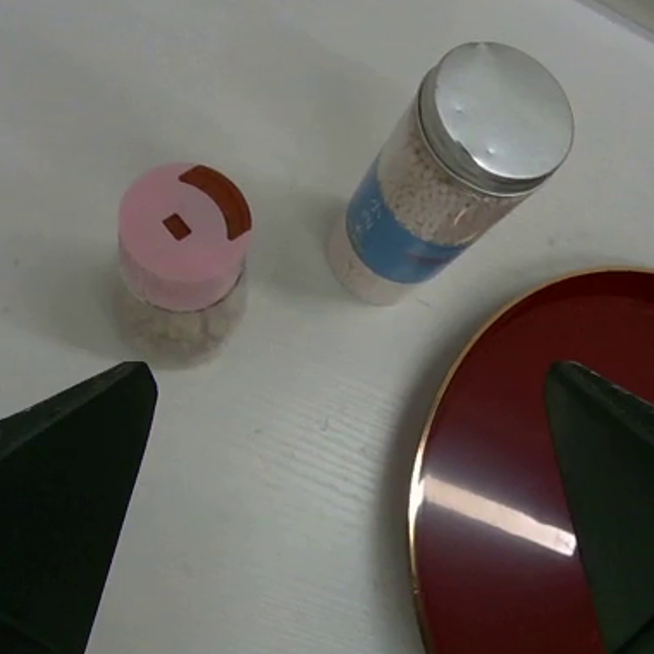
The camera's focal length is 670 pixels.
To pick up the white-capped jar at (481, 135), how wide is it across in m?
Approximately 0.054 m
Depth comparison between the white-capped jar at (481, 135) and the red plate at (501, 586): which is farther?
The red plate
